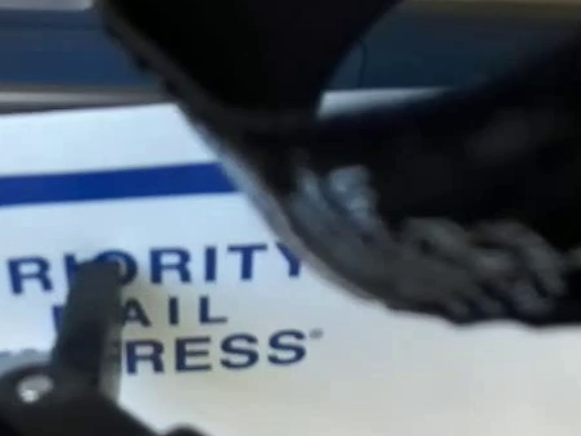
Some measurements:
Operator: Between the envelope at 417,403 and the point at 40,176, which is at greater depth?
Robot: the envelope at 417,403
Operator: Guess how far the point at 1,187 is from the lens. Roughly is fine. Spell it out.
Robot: fourteen centimetres
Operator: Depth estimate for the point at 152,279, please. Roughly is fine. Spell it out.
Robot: sixteen centimetres
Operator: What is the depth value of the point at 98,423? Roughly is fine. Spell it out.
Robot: eleven centimetres
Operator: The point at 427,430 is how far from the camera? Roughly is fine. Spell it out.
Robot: twenty centimetres
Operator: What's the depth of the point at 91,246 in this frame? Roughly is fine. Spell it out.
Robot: fifteen centimetres
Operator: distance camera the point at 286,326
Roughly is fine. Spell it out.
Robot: seventeen centimetres
